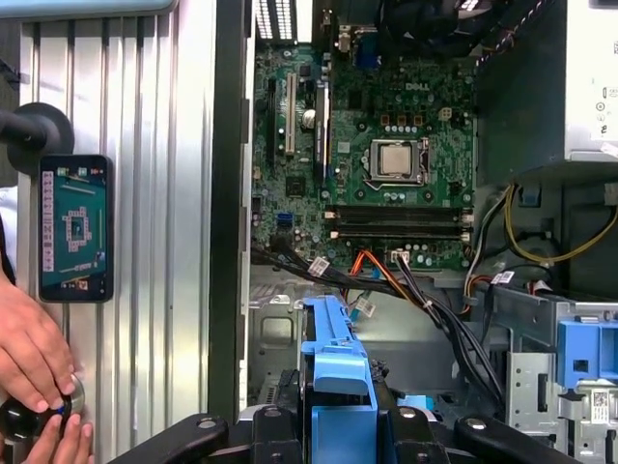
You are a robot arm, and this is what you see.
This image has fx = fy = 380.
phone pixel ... (75,226)
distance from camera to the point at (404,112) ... 421 mm
